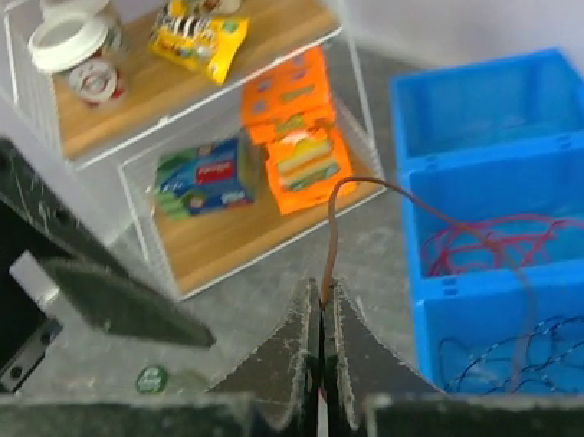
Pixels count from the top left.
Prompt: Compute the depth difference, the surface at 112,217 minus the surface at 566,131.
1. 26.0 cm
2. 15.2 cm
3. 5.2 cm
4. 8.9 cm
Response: 2

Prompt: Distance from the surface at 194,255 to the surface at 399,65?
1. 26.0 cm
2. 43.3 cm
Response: 2

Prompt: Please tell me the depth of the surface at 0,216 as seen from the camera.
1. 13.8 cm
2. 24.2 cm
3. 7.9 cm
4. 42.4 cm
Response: 2

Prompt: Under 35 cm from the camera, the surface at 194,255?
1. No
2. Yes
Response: 1

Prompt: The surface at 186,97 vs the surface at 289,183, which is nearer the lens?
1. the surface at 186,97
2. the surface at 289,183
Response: 1

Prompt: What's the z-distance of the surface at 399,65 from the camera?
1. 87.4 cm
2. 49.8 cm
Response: 1

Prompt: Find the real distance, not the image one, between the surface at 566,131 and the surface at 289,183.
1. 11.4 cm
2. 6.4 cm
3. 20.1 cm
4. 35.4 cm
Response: 4

